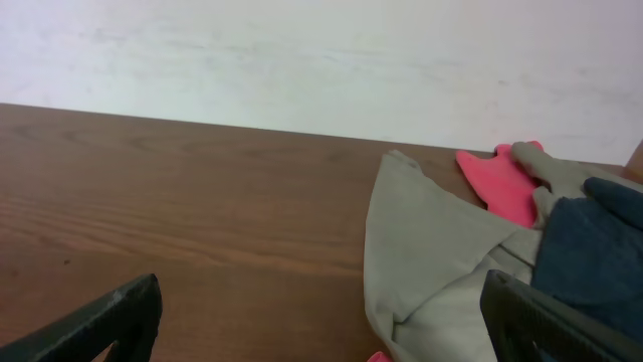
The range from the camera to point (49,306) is 27 cm.
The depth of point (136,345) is 9 cm.
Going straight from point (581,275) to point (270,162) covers 39 cm.
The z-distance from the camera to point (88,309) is 7 cm.
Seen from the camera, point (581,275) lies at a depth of 30 cm.
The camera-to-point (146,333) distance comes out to 9 cm.
